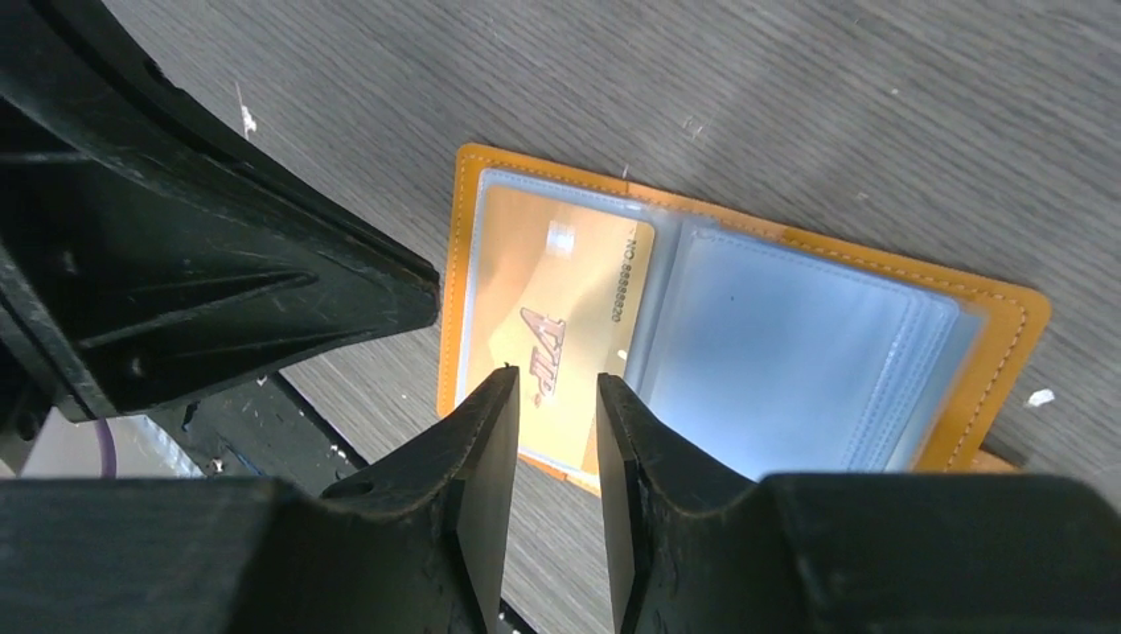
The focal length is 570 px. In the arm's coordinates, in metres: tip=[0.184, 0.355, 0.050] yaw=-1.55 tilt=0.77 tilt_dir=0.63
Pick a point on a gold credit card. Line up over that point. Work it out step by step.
Gold credit card: pixel (562, 267)
Where the gripper would land: (597, 354)
Gap right in the picture ≈ -0.012 m
Gap up in the picture ≈ 0.025 m
Picture right, in the arm's axes = (cos(yaw), sin(yaw)) = (cos(-1.55), sin(-1.55)) = (0.021, -1.000)
Picture up, in the arm's axes = (-sin(yaw), cos(yaw)) = (1.000, 0.021)
Move = gap right × picture right + gap up × picture up = -0.012 × (0.021, -1.000) + 0.025 × (1.000, 0.021) = (0.025, 0.013) m
New position = tip + move = (0.184, 0.355) + (0.025, 0.013) = (0.209, 0.368) m
Length of the move = √(0.025² + 0.013²) = 0.028 m
Already lined up (within 0.02 m)? 0.028 ≥ 0.02, so no
